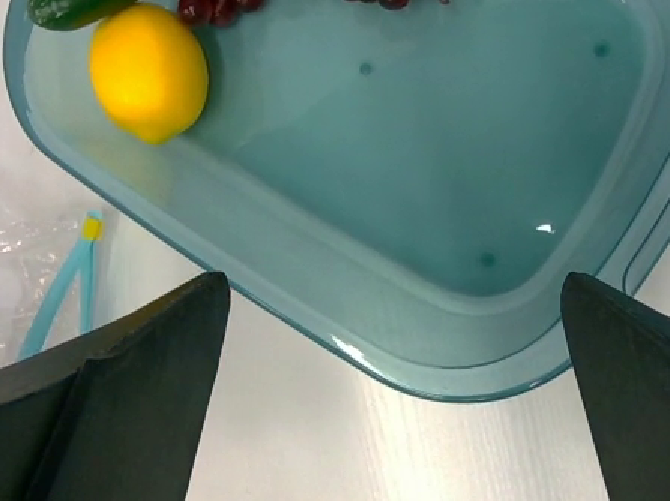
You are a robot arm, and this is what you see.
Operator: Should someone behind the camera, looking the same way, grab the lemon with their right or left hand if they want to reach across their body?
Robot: right
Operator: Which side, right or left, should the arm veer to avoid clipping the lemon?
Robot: right
